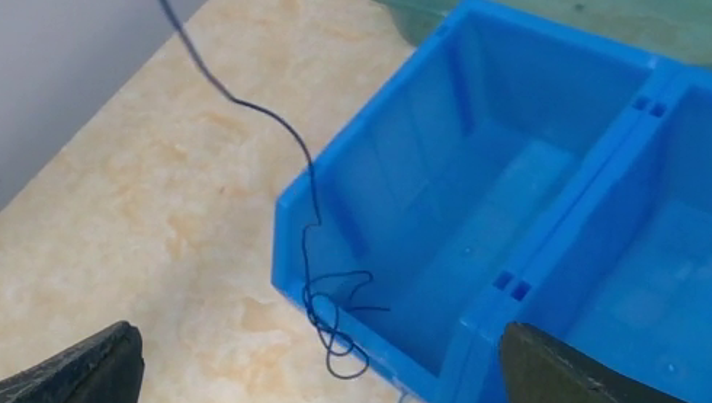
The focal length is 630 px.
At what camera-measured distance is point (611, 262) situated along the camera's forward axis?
0.41 m

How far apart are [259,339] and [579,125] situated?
0.28 metres

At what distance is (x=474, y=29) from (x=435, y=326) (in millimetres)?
210

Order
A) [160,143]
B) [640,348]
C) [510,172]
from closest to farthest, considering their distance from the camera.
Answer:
1. [640,348]
2. [510,172]
3. [160,143]

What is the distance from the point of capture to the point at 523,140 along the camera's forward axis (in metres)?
0.50

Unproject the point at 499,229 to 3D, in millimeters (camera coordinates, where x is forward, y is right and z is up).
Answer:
(466, 105, -21)

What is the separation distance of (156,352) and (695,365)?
0.38 metres

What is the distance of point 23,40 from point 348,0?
0.33 meters

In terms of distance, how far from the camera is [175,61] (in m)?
0.68

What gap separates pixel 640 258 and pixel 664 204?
1.74 inches

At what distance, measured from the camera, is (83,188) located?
61.3cm

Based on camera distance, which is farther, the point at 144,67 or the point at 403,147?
the point at 144,67

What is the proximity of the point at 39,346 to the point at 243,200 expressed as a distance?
0.701 feet

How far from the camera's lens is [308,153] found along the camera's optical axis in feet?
1.81

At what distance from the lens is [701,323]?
1.283ft

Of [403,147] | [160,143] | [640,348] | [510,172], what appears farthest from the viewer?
[160,143]

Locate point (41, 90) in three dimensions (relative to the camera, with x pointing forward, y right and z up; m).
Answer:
(0.668, -0.336, 0.117)

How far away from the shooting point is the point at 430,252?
0.47 metres

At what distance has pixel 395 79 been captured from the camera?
42.5cm

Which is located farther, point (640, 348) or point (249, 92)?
point (249, 92)

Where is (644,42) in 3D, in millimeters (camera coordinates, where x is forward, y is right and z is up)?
(530, 237, 129)

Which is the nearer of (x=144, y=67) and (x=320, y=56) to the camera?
(x=320, y=56)

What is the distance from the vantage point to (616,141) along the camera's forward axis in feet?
1.16
